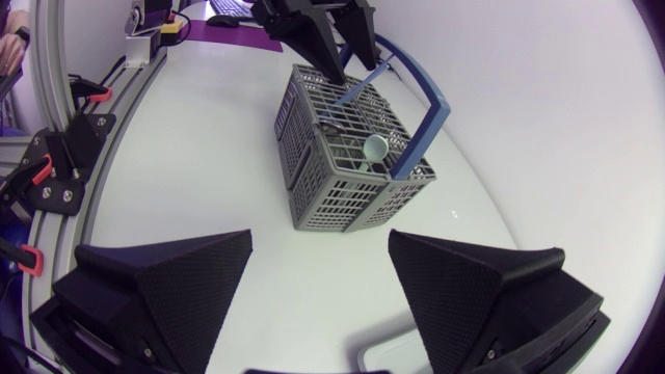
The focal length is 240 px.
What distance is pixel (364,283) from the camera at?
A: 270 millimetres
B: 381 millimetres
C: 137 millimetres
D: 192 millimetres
A
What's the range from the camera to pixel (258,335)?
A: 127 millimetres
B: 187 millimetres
B
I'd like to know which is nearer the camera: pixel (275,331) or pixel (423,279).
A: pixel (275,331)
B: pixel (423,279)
B
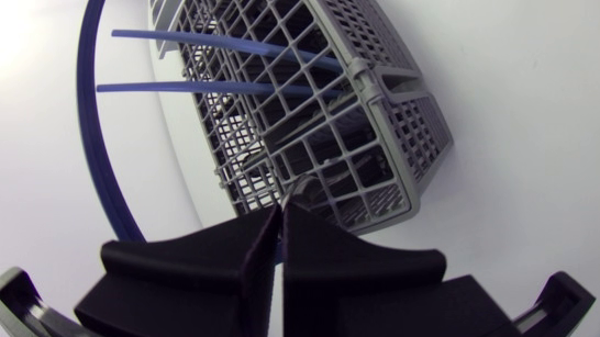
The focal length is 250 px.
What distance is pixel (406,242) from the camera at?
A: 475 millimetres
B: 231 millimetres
B
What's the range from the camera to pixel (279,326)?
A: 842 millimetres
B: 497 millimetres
B
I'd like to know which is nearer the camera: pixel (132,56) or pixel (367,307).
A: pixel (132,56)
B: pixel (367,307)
B
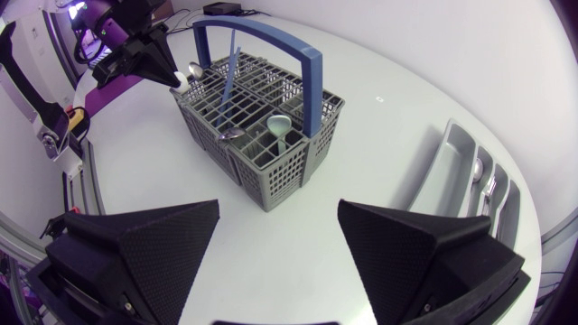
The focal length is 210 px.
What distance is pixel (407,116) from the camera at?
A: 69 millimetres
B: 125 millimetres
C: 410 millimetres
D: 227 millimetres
C
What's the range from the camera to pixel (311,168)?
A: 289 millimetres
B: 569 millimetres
A
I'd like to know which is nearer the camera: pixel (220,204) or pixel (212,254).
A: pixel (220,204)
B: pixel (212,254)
B
